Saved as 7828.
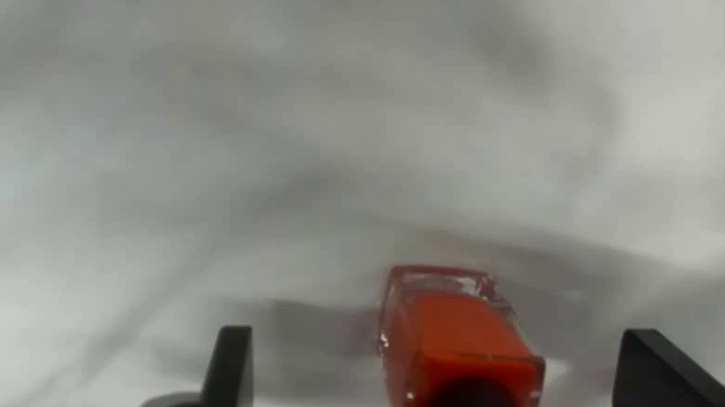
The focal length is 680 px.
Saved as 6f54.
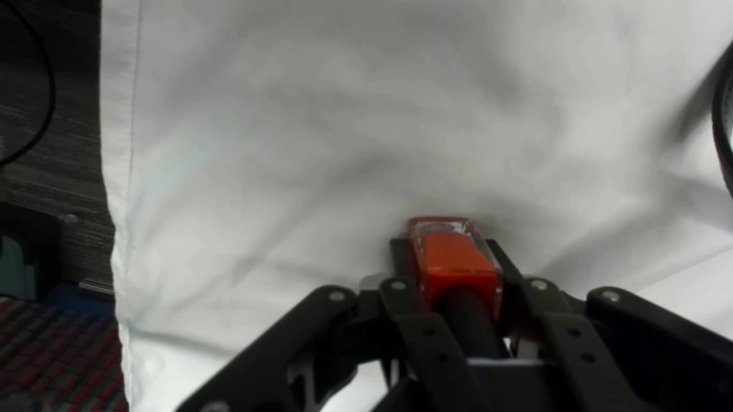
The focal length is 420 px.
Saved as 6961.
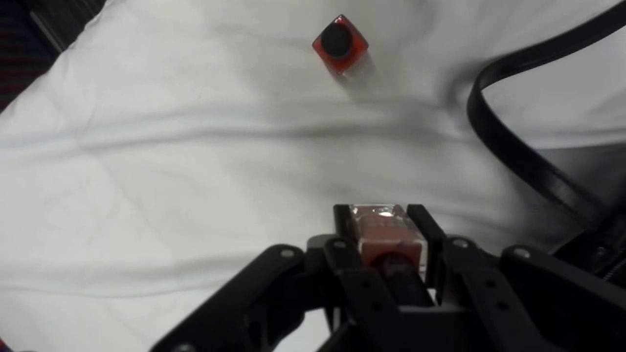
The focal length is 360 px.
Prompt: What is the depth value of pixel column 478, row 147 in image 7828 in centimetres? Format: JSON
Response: {"value_cm": 16.2}

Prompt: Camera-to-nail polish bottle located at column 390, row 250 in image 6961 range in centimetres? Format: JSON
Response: {"value_cm": 13.3}

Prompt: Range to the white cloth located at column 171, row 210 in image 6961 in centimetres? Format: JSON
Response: {"value_cm": 31.9}

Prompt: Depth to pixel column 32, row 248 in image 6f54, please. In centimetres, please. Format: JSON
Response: {"value_cm": 108.6}

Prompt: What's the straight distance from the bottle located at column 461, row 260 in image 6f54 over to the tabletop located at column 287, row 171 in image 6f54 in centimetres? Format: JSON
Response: {"value_cm": 7.3}

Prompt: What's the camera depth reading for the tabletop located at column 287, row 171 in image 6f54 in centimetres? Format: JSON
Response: {"value_cm": 16.2}

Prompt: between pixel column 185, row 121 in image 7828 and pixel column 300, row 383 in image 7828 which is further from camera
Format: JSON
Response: {"value": "pixel column 300, row 383 in image 7828"}

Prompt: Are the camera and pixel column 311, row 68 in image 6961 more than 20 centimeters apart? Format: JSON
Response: {"value": true}

